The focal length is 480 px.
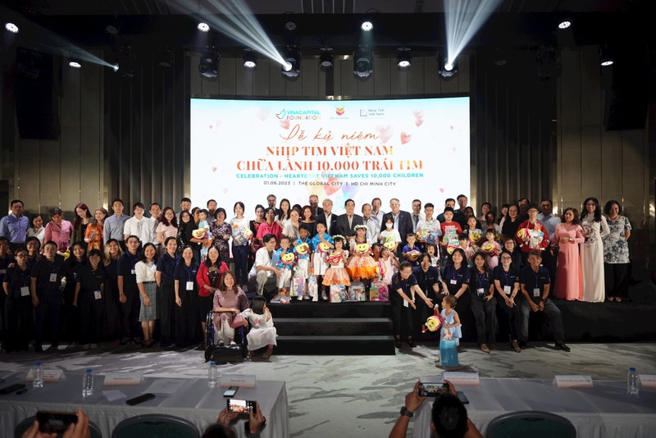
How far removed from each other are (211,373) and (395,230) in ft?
15.3

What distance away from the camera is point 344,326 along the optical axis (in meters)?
6.02

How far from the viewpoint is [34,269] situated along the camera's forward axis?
5.98m

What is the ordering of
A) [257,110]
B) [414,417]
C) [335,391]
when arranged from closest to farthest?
1. [414,417]
2. [335,391]
3. [257,110]

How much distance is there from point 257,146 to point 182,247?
8.95 ft

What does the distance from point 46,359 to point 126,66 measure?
15.0 feet

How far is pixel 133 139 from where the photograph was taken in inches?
350

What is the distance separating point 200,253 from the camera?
6.89m

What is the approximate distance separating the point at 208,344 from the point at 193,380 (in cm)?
295

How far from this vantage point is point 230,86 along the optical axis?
9.38 meters

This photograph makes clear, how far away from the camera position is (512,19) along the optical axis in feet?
22.0

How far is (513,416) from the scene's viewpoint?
2.09 meters

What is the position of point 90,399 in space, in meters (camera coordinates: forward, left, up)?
(2.50, 1.23, -0.93)

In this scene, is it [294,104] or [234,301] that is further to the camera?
[294,104]

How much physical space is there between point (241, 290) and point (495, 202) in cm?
520

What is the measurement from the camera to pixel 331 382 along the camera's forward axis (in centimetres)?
459

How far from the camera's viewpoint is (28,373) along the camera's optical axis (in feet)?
9.43

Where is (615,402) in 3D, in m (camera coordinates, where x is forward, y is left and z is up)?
(2.41, -1.43, -0.91)

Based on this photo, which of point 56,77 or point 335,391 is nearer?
point 335,391

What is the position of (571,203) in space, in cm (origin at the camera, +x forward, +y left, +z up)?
(889, -449, 29)

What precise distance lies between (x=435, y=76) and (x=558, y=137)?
2.55 metres

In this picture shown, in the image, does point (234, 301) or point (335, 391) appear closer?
point (335, 391)

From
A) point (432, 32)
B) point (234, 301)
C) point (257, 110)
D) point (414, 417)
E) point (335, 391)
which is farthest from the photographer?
point (257, 110)
